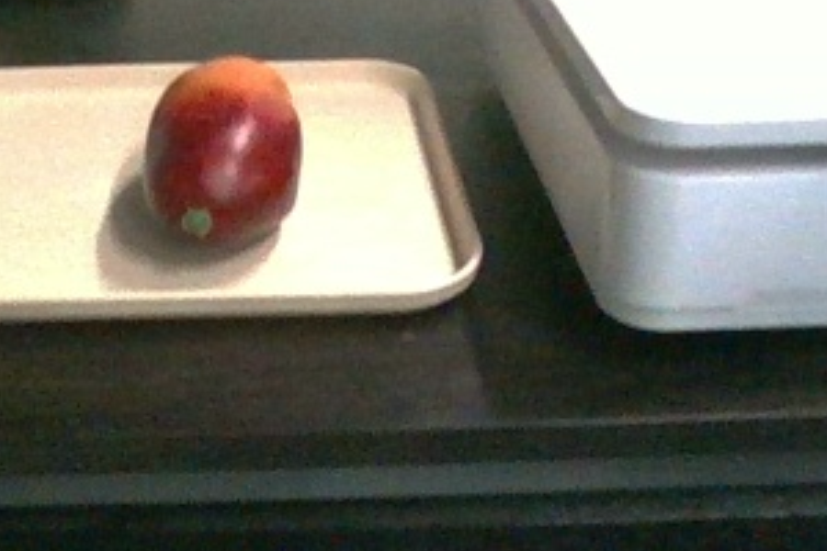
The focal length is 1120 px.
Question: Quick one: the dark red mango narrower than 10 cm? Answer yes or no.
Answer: Yes

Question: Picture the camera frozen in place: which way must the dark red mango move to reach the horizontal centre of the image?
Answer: Right

